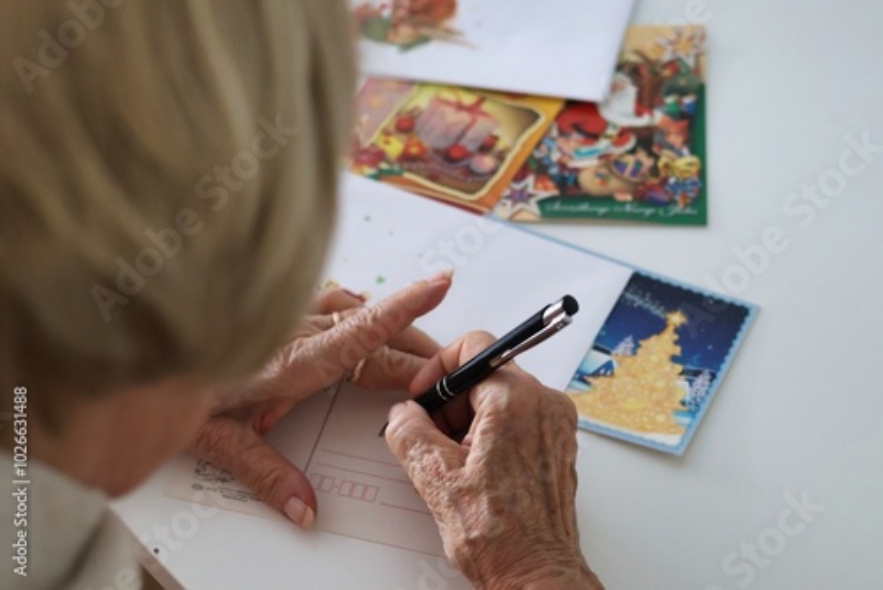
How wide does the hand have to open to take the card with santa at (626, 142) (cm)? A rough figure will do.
12
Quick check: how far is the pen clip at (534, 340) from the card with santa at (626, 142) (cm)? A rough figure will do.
22
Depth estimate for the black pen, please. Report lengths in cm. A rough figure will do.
83
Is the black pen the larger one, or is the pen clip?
black pen
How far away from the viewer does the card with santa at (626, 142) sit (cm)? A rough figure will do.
98
